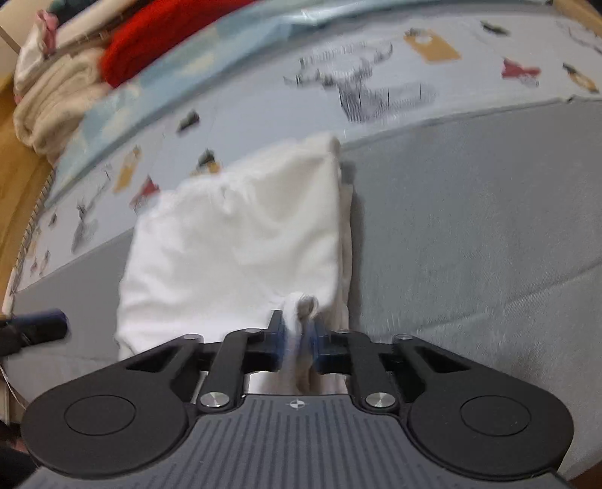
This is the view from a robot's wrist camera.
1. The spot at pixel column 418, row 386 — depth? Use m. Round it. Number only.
0.06
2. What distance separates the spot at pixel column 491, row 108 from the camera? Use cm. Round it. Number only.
24
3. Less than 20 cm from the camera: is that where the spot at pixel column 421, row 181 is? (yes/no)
no
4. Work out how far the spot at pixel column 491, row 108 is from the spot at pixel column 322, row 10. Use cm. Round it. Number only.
49
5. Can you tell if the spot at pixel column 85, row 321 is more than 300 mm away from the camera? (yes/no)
yes
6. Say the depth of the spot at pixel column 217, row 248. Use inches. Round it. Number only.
9
